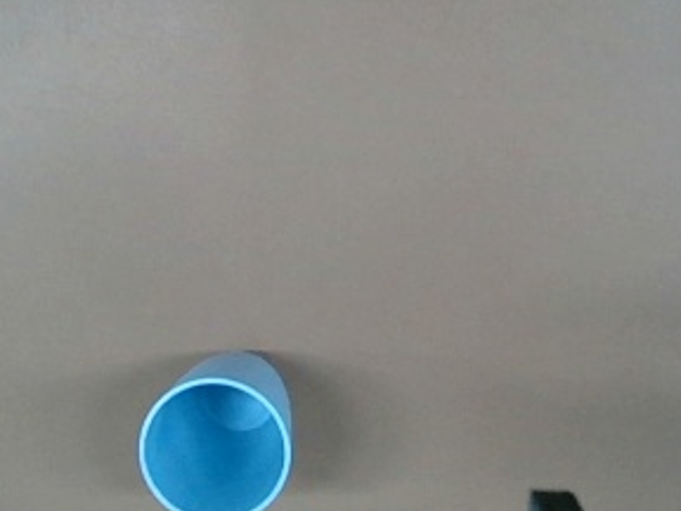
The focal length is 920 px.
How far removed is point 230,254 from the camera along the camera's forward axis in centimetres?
57.1

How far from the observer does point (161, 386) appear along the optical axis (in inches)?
23.04

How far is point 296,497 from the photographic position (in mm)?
595

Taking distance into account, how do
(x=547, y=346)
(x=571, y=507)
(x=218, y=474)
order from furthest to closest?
1. (x=547, y=346)
2. (x=218, y=474)
3. (x=571, y=507)

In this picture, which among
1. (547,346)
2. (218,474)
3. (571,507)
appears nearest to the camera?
(571,507)

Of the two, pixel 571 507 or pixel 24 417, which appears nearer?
pixel 571 507

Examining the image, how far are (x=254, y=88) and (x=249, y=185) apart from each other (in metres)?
0.060

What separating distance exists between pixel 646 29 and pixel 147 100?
0.306 meters

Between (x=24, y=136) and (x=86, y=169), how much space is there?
0.143ft

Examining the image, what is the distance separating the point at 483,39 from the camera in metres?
0.547

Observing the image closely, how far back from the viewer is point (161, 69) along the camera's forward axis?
0.554 m

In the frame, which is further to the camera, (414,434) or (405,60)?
(414,434)

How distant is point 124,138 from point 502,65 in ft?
0.775

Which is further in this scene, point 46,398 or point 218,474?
point 46,398

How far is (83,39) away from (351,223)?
0.656 ft

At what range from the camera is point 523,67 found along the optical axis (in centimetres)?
54.9

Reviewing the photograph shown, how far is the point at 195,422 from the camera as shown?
56.2 cm

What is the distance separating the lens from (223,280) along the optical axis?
574mm

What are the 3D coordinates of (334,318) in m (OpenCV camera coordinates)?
(-0.004, 0.038, 0.576)

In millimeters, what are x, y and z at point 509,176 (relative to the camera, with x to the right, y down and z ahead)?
(103, -49, 560)

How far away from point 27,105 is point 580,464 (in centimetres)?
41.2

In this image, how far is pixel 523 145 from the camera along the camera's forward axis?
0.556 m

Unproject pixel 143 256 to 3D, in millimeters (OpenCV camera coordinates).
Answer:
(-123, 0, 572)
